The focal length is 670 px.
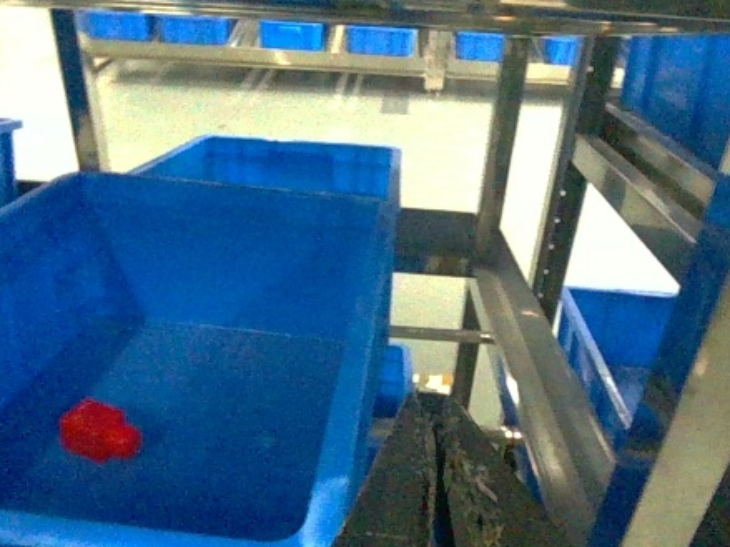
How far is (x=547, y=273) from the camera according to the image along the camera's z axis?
1.113 metres

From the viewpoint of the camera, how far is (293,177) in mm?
1096

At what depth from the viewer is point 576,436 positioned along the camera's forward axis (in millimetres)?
620

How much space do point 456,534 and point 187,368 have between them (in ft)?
1.987

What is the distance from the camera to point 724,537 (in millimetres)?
431

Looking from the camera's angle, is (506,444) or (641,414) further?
(506,444)

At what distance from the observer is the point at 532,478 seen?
2.044 feet

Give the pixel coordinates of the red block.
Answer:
(100, 429)

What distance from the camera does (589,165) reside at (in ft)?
2.943

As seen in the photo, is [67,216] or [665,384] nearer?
[665,384]

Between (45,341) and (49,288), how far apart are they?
5.1cm

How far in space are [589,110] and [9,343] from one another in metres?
0.789

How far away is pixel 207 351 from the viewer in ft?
2.233

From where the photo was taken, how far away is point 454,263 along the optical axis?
111.1 centimetres

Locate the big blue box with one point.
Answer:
[77,524]

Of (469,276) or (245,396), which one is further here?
(469,276)

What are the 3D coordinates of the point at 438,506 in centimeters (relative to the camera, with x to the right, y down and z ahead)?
(1.0, 3.1, 8.8)

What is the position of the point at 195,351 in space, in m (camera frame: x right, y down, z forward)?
(-0.173, 0.080, 0.680)

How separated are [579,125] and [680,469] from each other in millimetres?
698
